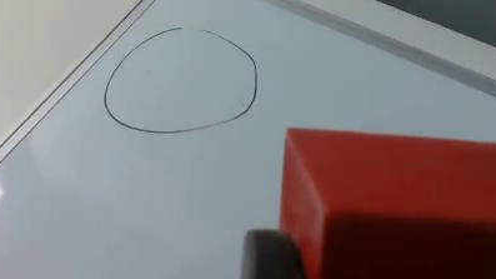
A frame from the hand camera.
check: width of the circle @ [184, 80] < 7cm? nope
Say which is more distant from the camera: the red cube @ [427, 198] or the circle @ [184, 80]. the circle
